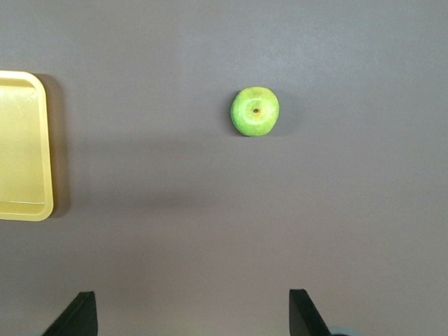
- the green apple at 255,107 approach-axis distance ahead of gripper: 13.8 inches
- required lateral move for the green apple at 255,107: right
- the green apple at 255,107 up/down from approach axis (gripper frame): up: 4.9 inches
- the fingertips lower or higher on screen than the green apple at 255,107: lower
